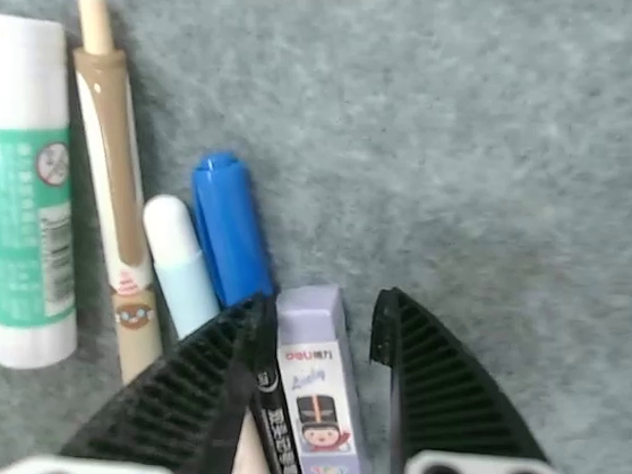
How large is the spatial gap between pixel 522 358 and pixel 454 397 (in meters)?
0.05

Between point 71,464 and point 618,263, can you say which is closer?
point 71,464

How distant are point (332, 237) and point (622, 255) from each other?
72 mm

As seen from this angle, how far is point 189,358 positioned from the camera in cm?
10.5

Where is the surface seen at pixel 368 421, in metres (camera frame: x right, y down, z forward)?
(0.015, 0.053, 0.149)

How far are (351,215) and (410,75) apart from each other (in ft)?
0.12

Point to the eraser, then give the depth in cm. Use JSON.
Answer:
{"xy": [319, 412], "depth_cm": 13.1}

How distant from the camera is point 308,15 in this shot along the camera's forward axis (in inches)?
4.49

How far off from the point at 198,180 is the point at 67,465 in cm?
6.3

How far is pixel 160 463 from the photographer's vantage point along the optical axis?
0.08m

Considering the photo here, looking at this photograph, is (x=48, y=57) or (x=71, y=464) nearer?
(x=71, y=464)

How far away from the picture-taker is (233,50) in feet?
0.39

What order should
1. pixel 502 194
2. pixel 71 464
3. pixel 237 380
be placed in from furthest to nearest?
1. pixel 502 194
2. pixel 237 380
3. pixel 71 464

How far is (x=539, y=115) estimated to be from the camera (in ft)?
0.39

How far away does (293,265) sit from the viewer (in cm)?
13.4

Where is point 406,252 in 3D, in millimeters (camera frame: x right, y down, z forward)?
(23, 4, 131)

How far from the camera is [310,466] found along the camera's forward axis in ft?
0.45

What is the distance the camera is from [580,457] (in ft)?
0.49
